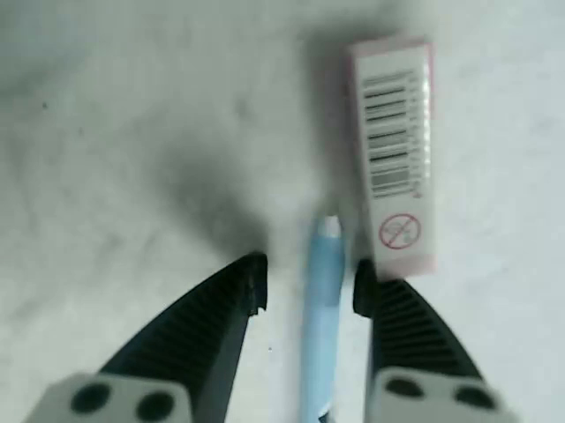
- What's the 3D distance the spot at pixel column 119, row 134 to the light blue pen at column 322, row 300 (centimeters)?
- About 9.2 cm.
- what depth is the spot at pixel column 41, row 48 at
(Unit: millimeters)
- About 115 mm.
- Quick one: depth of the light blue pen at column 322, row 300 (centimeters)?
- About 15.1 cm.
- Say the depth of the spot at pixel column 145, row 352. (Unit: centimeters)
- About 8.9 cm.
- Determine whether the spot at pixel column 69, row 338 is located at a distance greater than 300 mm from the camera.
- Nope.
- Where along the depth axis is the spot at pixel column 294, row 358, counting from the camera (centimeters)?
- About 17.2 cm.
